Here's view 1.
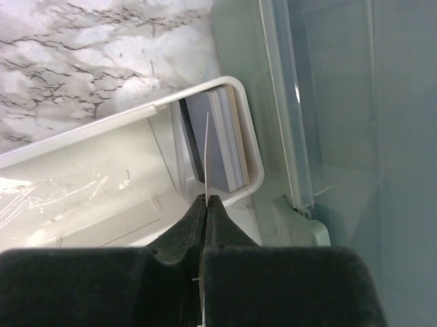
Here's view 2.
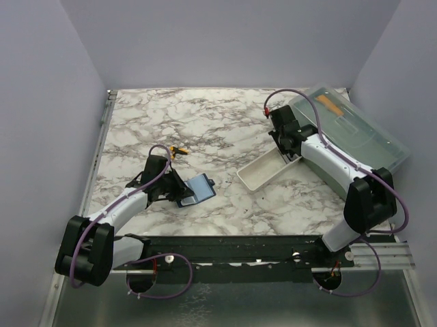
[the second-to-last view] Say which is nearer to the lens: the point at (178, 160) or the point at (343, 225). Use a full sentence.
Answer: Depth-wise, of the point at (178, 160) and the point at (343, 225), the nearer is the point at (343, 225).
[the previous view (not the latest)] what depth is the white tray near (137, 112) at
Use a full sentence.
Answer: The white tray near (137, 112) has a depth from the camera of 19.3 centimetres.
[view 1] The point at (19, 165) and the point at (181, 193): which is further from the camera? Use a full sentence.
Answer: Between the point at (19, 165) and the point at (181, 193), the greater distance from the camera belongs to the point at (181, 193).
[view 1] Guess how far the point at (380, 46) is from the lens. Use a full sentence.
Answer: In camera coordinates, the point at (380, 46) has a depth of 11.7 centimetres.
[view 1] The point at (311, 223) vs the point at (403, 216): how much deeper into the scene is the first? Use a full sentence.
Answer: Measured from the camera, the point at (311, 223) sits behind the point at (403, 216) by 3.2 centimetres.
